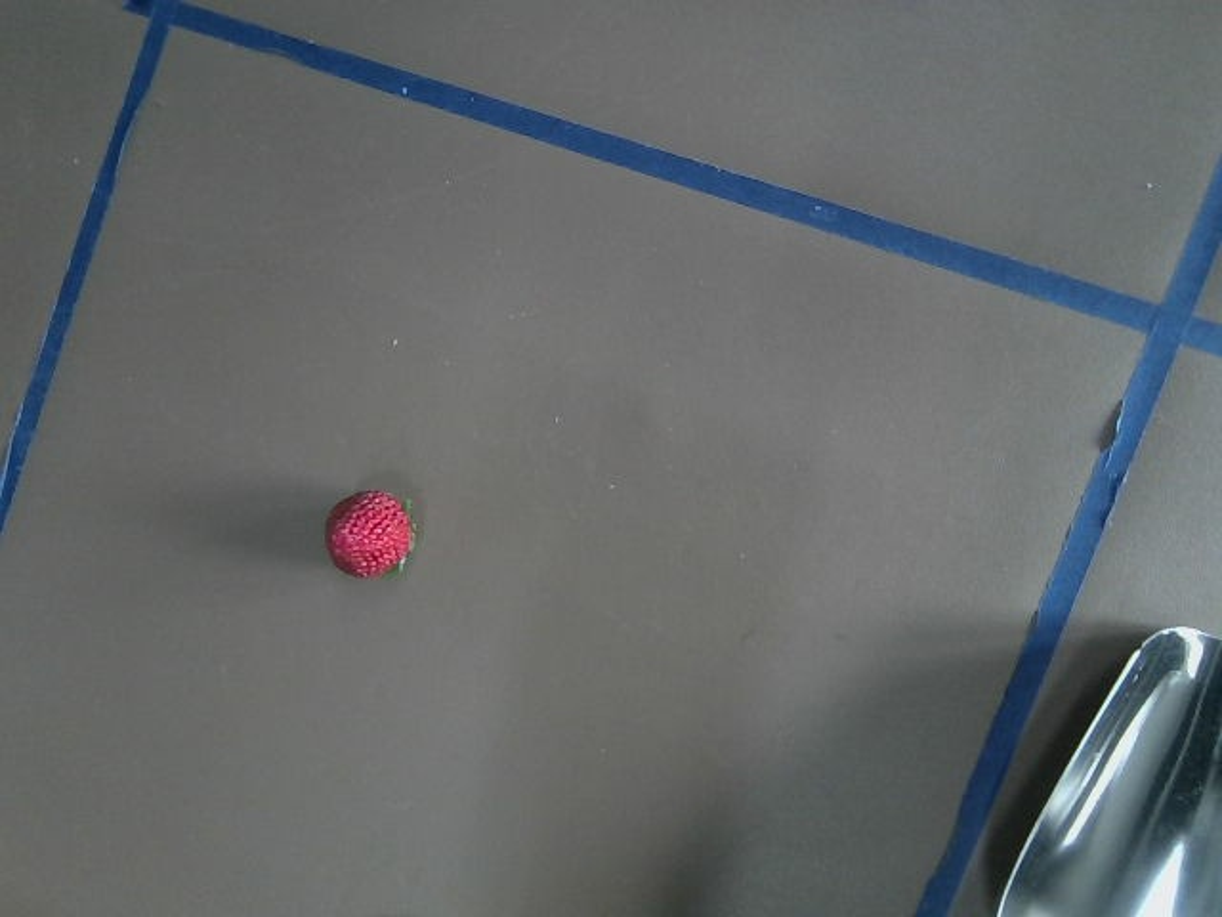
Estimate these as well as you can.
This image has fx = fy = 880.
Is the width of the strawberry at pixel <371, 530> above 2 centimetres?
[A] Yes [B] No
[A] Yes
What's the range from the camera to the strawberry at pixel <371, 530>?
[A] 15.1 centimetres [B] 31.7 centimetres [C] 7.2 centimetres [D] 3.5 centimetres
[B] 31.7 centimetres
